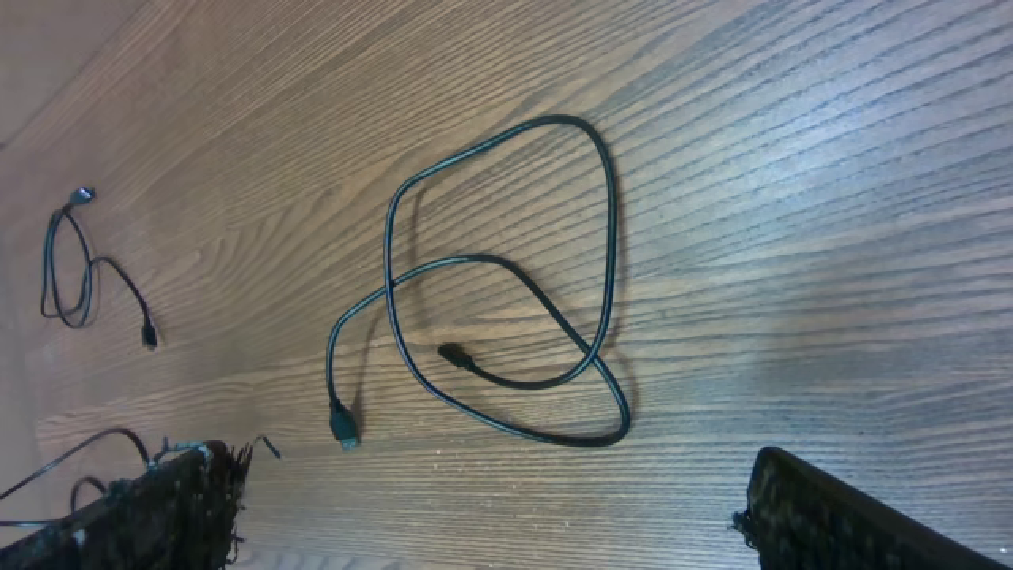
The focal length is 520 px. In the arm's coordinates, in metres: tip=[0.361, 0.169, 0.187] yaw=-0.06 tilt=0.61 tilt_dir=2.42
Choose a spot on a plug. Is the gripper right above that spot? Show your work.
Plug: pixel (342, 421)
Going straight down, the gripper lands at: (685, 326)
Offset right in the image ≈ -0.236 m
Offset up in the image ≈ -0.088 m
Image right, in the arm's axes = (cos(yaw), sin(yaw)) = (cos(-0.06), sin(-0.06)) = (0.998, -0.060)
Image up, in the arm's axes = (-sin(yaw), cos(yaw)) = (0.060, 0.998)
Move = offset right × image right + offset up × image up = -0.236 × (0.998, -0.060) + (-0.088) × (0.060, 0.998) = (-0.241, -0.074) m
New position = tip + move = (0.361, 0.169) + (-0.241, -0.074) = (0.120, 0.095) m
Distance to move = √((-0.241)² + (-0.074)²) = 0.252 m
Lined up (within 0.02 m)? 0.252 ≥ 0.02, so no
